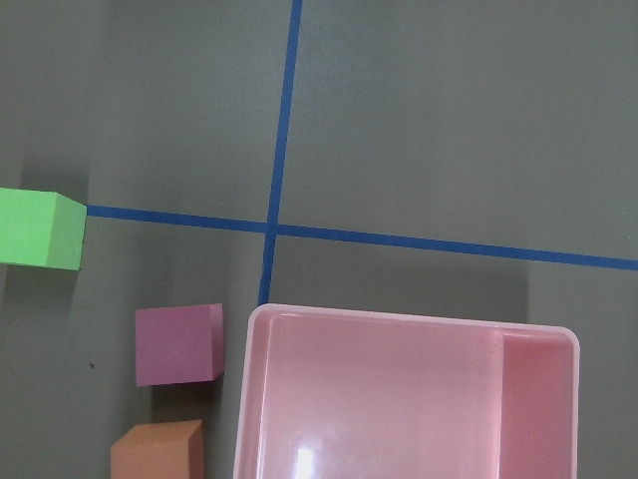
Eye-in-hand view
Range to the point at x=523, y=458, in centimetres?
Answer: 39.0
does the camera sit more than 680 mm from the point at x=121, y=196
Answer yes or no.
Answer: no
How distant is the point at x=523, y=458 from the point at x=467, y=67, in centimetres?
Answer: 36.9
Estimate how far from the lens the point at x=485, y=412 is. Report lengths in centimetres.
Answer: 42.9
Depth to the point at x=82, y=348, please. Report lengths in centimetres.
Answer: 41.8
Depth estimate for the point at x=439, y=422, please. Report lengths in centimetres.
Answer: 42.6
